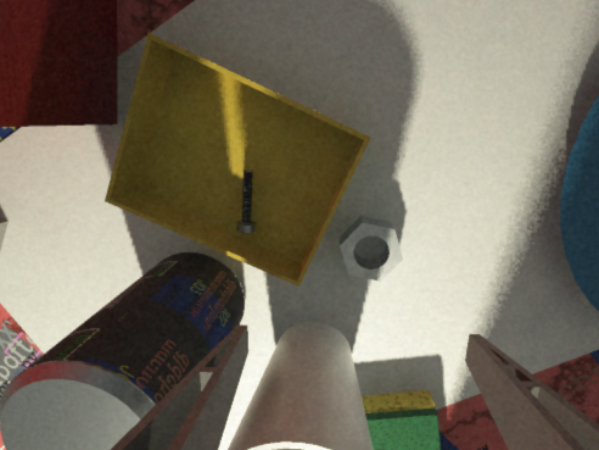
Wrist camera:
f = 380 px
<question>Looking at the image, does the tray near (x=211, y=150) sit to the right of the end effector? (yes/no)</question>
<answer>No.</answer>
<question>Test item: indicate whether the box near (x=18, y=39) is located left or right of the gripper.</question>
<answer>Left.</answer>
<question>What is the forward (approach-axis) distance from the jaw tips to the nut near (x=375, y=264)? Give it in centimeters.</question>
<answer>11.3 cm.</answer>
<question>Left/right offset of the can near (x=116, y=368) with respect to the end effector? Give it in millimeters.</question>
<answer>82 mm to the left.</answer>
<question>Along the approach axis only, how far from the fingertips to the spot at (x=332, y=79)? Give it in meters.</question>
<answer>0.120 m.</answer>
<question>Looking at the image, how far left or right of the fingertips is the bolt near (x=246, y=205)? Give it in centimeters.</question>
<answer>5.6 cm to the left.</answer>
